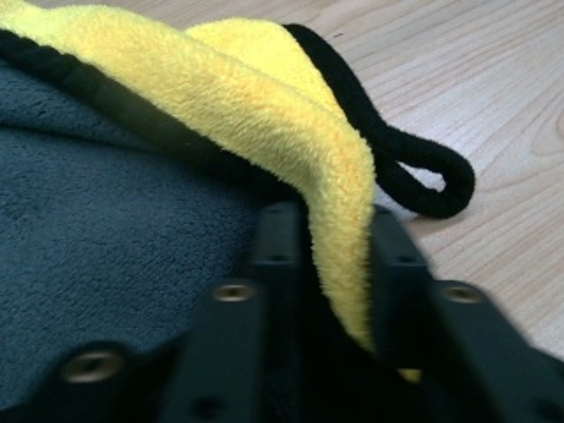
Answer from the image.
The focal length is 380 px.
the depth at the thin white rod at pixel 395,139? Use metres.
No thin white rod in view, so I can't say.
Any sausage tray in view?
nope
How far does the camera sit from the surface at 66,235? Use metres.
The camera is separated from the surface at 66,235 by 0.093 m.
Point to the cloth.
268,113
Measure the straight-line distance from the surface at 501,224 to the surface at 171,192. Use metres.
Taking depth into account, the surface at 501,224 and the surface at 171,192 are 0.113 m apart.
